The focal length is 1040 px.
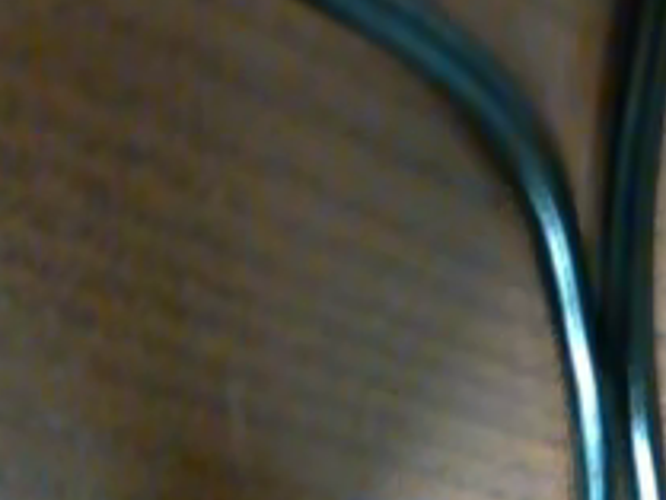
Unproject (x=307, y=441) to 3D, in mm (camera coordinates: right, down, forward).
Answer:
(-2, 16, 88)

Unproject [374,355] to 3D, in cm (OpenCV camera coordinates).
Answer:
(0.3, 0.9, 8.7)

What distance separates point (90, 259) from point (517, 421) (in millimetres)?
42

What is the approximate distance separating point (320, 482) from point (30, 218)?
0.035m

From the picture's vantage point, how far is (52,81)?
0.070 m

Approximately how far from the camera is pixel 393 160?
0.263ft

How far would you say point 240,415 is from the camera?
3.35 inches

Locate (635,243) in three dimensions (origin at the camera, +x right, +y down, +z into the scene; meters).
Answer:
(0.025, 0.000, 0.089)

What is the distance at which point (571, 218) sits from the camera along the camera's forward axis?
8.7 centimetres

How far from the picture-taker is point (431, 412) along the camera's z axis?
0.091 meters

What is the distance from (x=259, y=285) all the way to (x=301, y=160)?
0.010 metres

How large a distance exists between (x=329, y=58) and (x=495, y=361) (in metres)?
0.032

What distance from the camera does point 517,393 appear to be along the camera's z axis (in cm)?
9.3

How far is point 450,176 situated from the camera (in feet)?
0.271

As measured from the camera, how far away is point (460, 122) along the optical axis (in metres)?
0.081

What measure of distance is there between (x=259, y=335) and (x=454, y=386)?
0.75 inches

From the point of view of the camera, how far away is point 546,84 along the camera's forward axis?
8.2 centimetres
